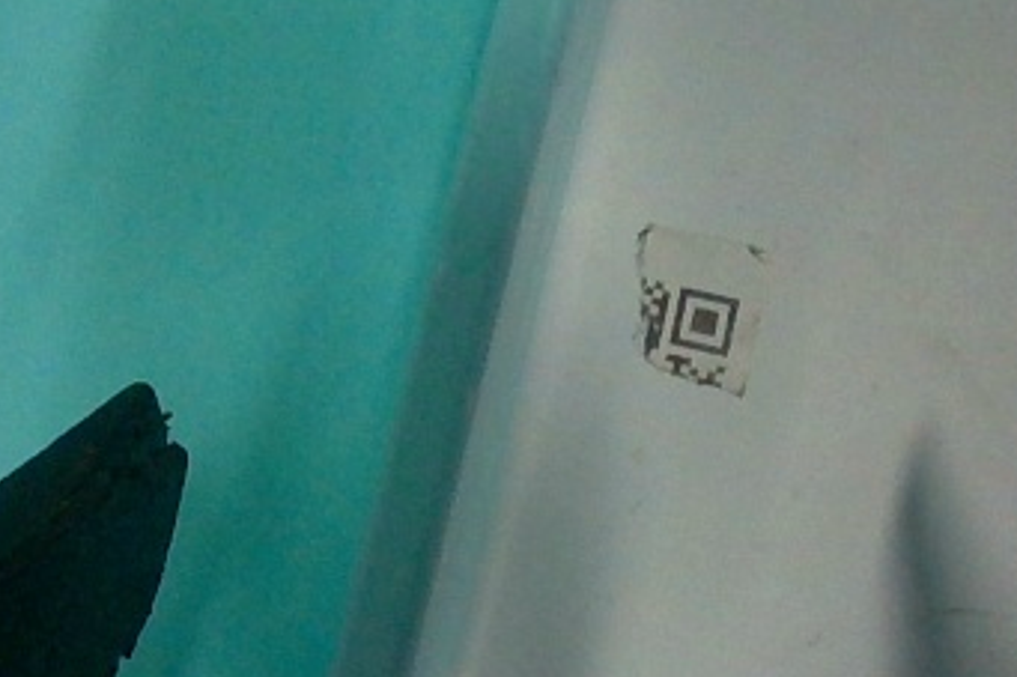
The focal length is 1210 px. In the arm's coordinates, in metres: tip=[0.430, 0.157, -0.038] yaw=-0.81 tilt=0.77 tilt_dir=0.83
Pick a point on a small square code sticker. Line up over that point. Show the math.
Small square code sticker: pixel (702, 308)
Spot straight below the gripper: (665, 446)
Gap right in the picture ≈ 0.005 m
Gap up in the picture ≈ 0.019 m
Picture right, in the arm's axes = (cos(yaw), sin(yaw)) = (cos(-0.81), sin(-0.81)) = (0.689, -0.724)
Picture up, in the arm's axes = (-sin(yaw), cos(yaw)) = (0.724, 0.689)
Move = gap right × picture right + gap up × picture up = 0.005 × (0.689, -0.724) + 0.019 × (0.724, 0.689) = (0.017, 0.009) m
Goal = tip + move = (0.430, 0.157) + (0.017, 0.009) = (0.447, 0.166) m
Distance to move = √(0.017² + 0.009²) = 0.019 m
Lined up before the move (within 0.02 m)? 0.019 < 0.02, so yes
